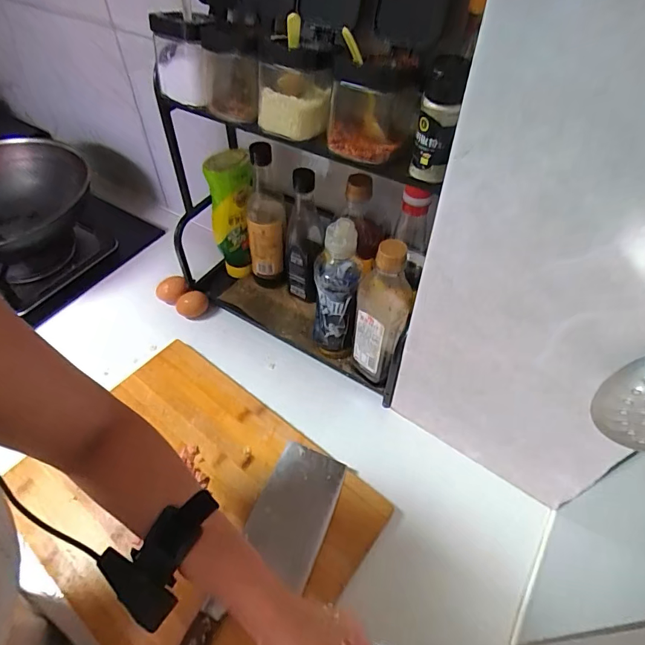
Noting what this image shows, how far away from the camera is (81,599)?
472 mm

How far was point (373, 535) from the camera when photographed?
0.523m

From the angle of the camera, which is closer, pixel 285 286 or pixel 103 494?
pixel 103 494

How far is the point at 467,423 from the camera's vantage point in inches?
21.54

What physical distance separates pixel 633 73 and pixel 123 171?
0.944 meters

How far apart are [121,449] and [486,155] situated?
0.359 meters

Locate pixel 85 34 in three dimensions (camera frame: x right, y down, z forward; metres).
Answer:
(-0.404, -0.491, 0.725)

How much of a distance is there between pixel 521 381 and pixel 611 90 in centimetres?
27.6

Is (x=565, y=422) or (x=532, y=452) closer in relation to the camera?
(x=565, y=422)

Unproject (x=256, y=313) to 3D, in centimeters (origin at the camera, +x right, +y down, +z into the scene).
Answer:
(-11.3, -1.6, 73.4)

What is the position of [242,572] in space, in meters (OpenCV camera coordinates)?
(-0.064, 0.198, 0.348)

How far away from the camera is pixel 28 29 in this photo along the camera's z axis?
31.35 inches

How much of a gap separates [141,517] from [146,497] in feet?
0.077

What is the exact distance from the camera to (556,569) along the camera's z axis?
54.0 cm

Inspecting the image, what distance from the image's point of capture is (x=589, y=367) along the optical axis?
382 millimetres

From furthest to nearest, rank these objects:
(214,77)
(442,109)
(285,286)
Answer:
(285,286) → (214,77) → (442,109)

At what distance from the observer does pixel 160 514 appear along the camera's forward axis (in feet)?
1.156

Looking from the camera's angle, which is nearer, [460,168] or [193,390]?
[460,168]

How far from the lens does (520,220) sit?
1.090ft

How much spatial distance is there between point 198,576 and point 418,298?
326 millimetres

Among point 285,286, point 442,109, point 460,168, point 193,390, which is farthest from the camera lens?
point 285,286

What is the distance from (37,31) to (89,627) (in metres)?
0.965

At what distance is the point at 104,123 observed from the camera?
855mm
